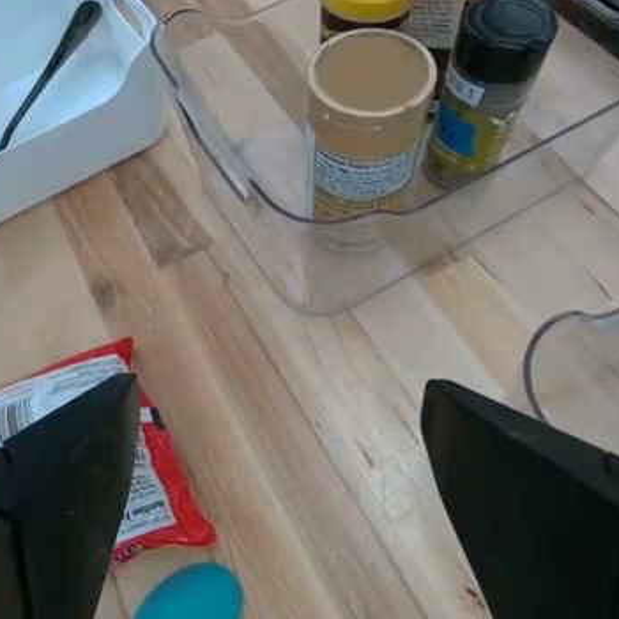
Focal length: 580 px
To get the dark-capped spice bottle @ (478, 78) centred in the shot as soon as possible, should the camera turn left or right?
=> right
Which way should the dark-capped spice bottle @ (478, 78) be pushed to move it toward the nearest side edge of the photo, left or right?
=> right
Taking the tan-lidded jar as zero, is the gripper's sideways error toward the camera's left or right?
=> left
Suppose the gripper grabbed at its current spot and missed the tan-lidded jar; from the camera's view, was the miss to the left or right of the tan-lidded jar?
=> left
